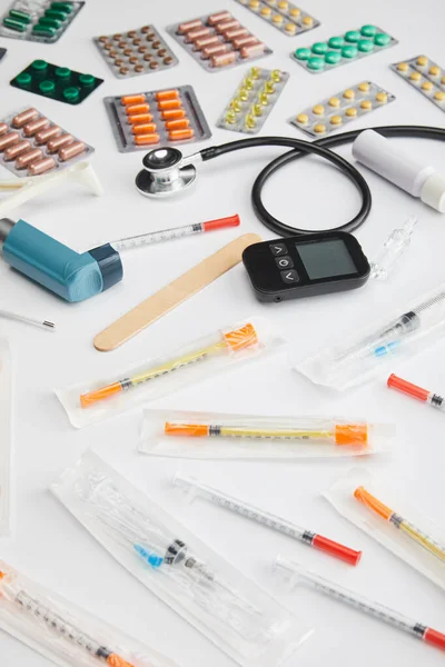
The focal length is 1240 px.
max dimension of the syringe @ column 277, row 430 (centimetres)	13.8
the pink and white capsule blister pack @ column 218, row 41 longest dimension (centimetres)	9.5
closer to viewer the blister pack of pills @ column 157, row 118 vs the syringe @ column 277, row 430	syringe
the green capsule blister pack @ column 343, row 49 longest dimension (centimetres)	8.8
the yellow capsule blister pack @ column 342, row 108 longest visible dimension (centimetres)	8.1
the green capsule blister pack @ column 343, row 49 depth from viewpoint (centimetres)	110.9
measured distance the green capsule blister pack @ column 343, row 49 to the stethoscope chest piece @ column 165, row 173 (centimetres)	24.1
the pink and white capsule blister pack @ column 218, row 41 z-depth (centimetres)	112.1
